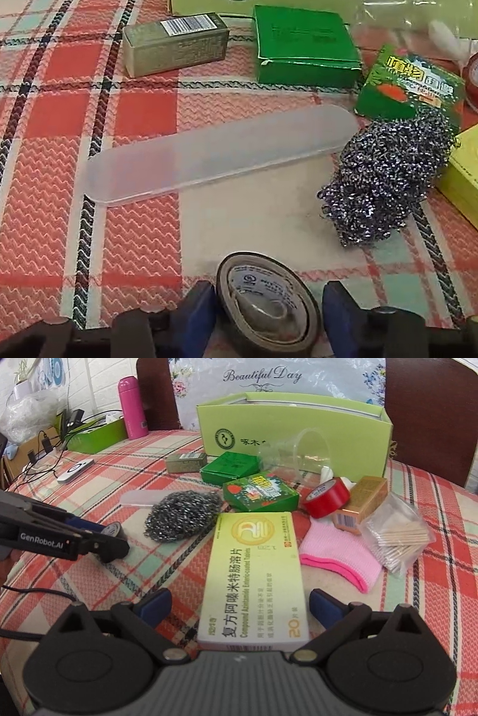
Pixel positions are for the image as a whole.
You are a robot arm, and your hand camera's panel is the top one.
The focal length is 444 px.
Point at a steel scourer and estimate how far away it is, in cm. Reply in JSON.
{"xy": [385, 174], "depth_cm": 17.7}
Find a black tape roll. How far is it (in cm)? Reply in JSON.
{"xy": [267, 316], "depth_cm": 13.9}
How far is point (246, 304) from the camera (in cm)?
14.1
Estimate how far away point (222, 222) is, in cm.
19.0
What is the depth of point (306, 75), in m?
0.251
